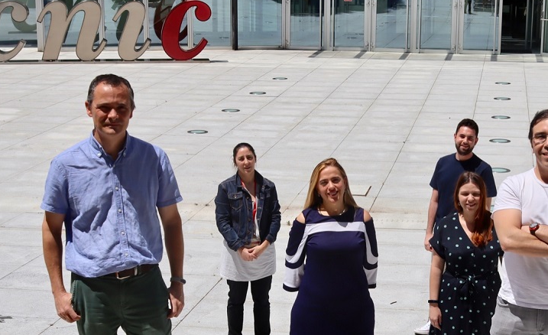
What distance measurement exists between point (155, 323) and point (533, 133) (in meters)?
2.06

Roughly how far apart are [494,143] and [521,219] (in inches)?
374

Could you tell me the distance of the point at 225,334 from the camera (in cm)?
684

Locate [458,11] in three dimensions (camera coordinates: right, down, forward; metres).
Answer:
(5.23, -4.42, 25.72)

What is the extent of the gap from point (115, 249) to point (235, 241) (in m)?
2.27

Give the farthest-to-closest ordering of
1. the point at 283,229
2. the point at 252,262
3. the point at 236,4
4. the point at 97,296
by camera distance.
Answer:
the point at 236,4 → the point at 283,229 → the point at 252,262 → the point at 97,296

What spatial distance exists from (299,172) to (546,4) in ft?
51.9

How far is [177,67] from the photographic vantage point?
2254cm

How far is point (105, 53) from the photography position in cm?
2587

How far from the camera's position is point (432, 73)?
70.3 feet

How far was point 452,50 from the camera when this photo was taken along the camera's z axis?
85.6 feet

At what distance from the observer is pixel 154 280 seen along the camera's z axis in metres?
4.40

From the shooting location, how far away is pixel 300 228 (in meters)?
5.30

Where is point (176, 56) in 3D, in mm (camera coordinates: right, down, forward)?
(-2471, -2832, 23326)

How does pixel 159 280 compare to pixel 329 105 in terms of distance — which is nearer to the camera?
pixel 159 280

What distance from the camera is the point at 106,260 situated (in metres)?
4.25

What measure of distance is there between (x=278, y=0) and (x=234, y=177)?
21.1 meters

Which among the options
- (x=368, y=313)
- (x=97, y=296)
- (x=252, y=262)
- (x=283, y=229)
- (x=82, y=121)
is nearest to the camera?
(x=97, y=296)

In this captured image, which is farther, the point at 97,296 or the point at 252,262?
the point at 252,262

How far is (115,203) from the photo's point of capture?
14.1 ft

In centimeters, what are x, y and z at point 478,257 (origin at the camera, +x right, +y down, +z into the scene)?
(116, 51, 514)

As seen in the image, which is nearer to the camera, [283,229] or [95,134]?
[95,134]

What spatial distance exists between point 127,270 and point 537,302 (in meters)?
1.99
